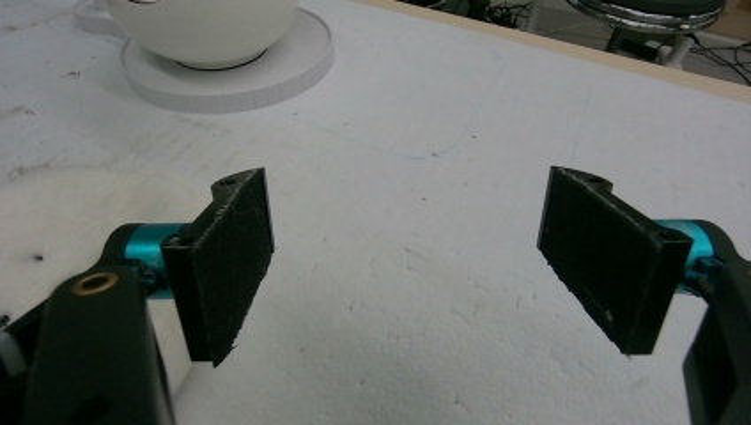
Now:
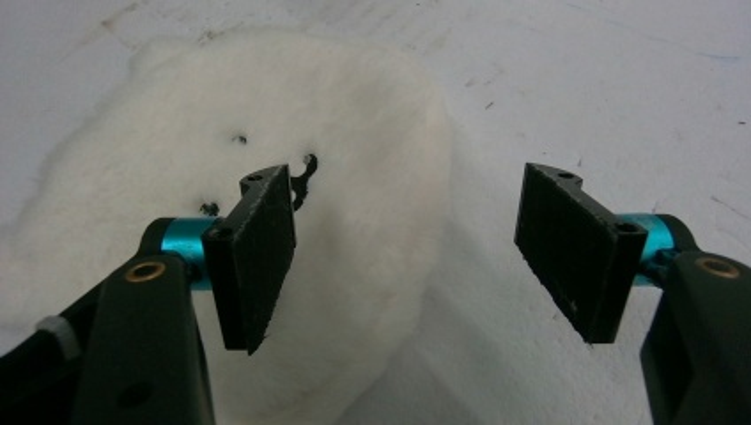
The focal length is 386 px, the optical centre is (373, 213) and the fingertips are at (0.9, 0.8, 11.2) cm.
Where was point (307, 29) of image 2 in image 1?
[115, 161]
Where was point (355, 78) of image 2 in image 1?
[141, 199]
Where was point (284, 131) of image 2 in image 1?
[77, 247]
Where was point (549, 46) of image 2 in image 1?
[308, 159]
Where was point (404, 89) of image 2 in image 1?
[178, 203]
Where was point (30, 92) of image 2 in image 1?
out of view
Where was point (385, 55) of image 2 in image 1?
[164, 181]
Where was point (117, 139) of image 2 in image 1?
out of view
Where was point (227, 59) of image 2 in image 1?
[27, 195]
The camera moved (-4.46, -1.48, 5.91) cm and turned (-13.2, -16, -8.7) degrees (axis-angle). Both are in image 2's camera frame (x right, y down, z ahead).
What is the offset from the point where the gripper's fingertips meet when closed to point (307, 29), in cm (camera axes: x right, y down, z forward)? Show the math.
In image 1: (115, 161)
Lens distortion: small
Corrected for the turn = (115, 161) rotated by (13.2, 16, 8.7) degrees = (254, 50)
Disparity in x = 254 - 307 = -53 px
Pixels from centre = 254 - 373 = -119 px
Depth = (focal length × move right - pixels from centre × move ahead) / disparity = (386 × (-4.46) - (-119) × 5.91) / (-53) = (-1721.56 - (-703.29)) / (-53) = -1018.27 / (-53) = 19.2 cm
Right of the camera = (x - centre x) × depth / focal length = (307 - 373) × 19.2 / 386 = -3.3 cm
Down from the camera = (y - centre y) × depth / focal length = (29 - 213) × 19.2 / 386 = -9.2 cm
From the fingertips = (right, down, depth) - fingertips = (-3.3, -9.2, 19.2) - (0.9, 0.8, 11.2) = (-4.2, -10.0, 8.0) cm
Between the fingers? no
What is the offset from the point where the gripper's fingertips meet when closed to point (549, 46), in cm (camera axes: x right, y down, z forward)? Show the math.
In image 1: (308, 159)
Lens distortion: small
Corrected for the turn = (308, 159) rotated by (13.2, 16, 8.7) degrees = (433, 62)
Disparity in x = 433 - 549 = -116 px
Pixels from centre = 433 - 373 = 60 px
Depth = (focal length × move right - pixels from centre × move ahead) / disparity = (386 × (-4.46) - 60 × 5.91) / (-116) = (-1721.56 - 354.6) / (-116) = -2076.16 / (-116) = 17.9 cm
Right of the camera = (x - centre x) × depth / focal length = (549 - 373) × 17.9 / 386 = 8.2 cm
Down from the camera = (y - centre y) × depth / focal length = (46 - 213) × 17.9 / 386 = -7.7 cm
From the fingertips = (right, down, depth) - fingertips = (8.2, -7.7, 17.9) - (0.9, 0.8, 11.2) = (7.3, -8.5, 6.7) cm
Between the fingers? no
